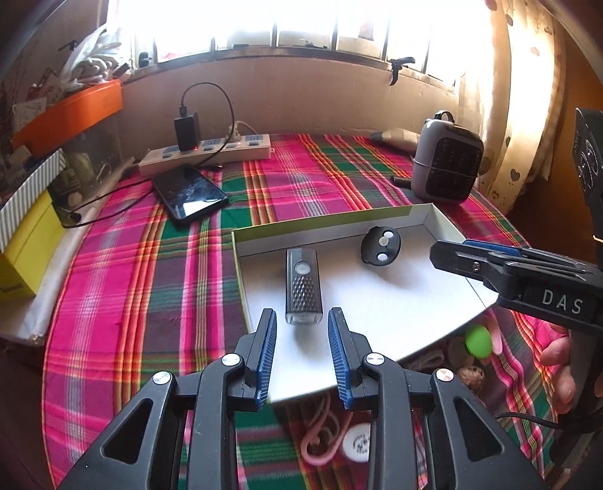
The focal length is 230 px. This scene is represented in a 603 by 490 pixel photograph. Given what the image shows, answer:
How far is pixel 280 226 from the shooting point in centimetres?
21.6

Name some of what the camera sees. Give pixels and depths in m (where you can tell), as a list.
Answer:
- shallow white box [377, 302]: 0.200 m
- power strip [205, 151]: 0.359 m
- phone [190, 194]: 0.286 m
- white disc [358, 441]: 0.107 m
- pink cord [320, 441]

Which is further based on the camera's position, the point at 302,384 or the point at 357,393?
the point at 302,384

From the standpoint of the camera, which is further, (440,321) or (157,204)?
(157,204)

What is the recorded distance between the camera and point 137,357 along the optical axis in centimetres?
14.6

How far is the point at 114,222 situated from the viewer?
0.256 m

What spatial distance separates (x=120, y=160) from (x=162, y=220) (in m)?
0.346

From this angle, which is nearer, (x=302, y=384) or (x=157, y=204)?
(x=302, y=384)

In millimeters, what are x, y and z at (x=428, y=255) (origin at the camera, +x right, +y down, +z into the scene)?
(149, -1, 244)

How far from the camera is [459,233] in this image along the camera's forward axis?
0.225 metres

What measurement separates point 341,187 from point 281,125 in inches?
11.55

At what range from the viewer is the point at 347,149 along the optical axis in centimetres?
45.2

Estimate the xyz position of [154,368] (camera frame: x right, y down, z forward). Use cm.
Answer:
(-11.8, 9.0, 14.3)

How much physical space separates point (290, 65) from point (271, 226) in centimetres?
44.8

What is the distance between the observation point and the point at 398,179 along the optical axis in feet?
1.174

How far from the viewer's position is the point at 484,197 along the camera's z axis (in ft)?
1.286

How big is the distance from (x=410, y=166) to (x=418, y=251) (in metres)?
0.281

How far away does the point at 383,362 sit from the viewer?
0.076 m
